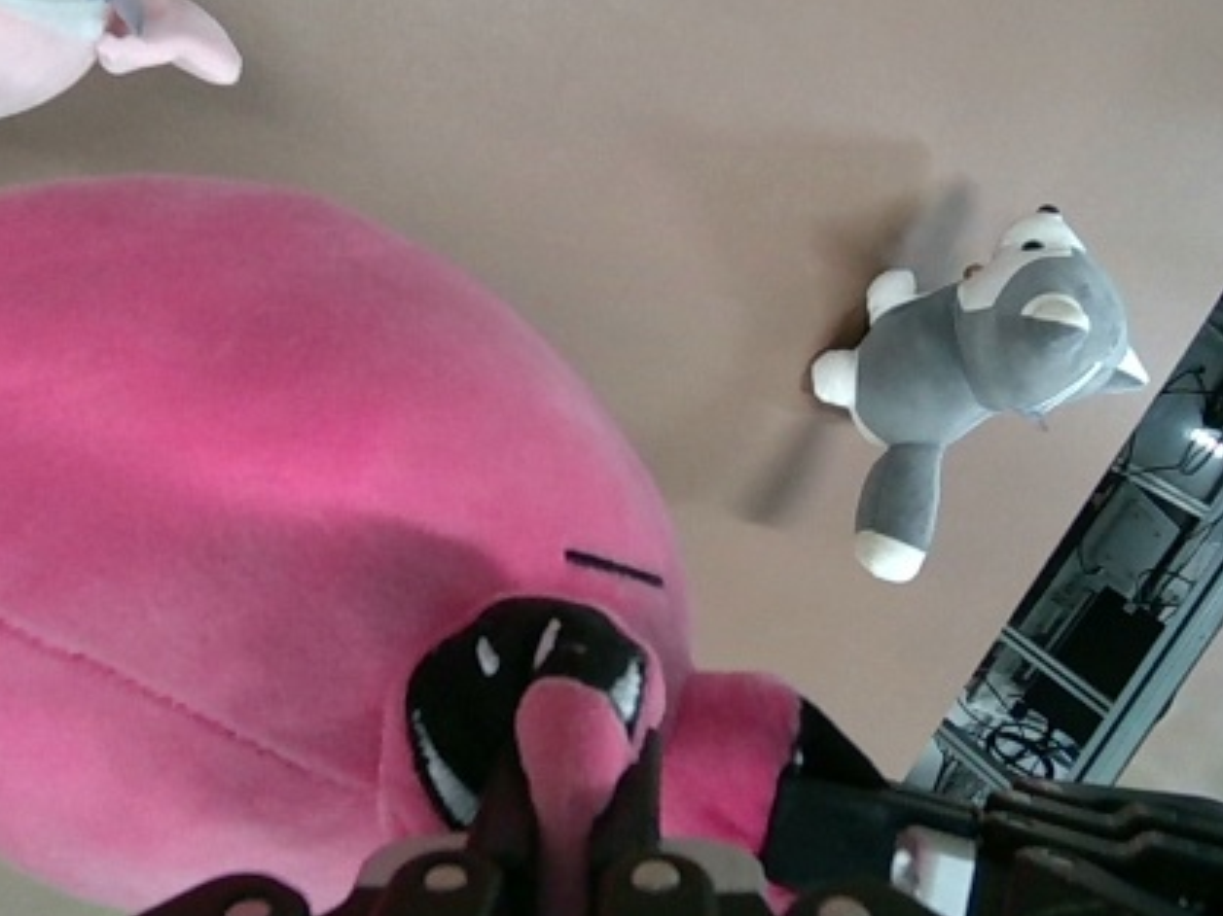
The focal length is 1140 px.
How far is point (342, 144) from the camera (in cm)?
51.6
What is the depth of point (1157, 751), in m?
1.838
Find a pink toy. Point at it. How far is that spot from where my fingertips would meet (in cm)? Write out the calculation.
Where the fingertips would meet: at (577, 833), depth ≈ 16.4 cm
Pink toy: at (176, 526), depth ≈ 17.2 cm
Forward = object depth − fingertip depth = 17.2 − 16.4 = 0.8 cm
Right of the fingertips ≈ -6.2 cm
Down from the fingertips ≈ -4.4 cm
Distance = √(forward² + right² + down²) = √(0.8² + (-6.2)² + (-4.4)²) = 7.6 cm
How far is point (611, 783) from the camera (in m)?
0.139
